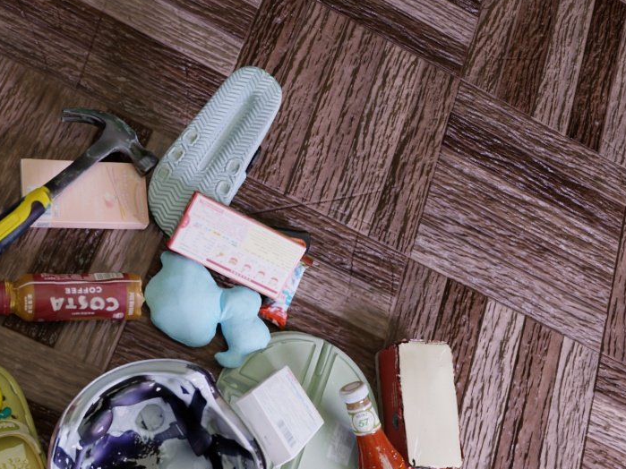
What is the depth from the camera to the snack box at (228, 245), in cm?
101.6
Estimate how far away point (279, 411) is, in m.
0.93
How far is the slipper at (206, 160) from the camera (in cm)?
105.5
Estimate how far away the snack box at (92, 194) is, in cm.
103.3
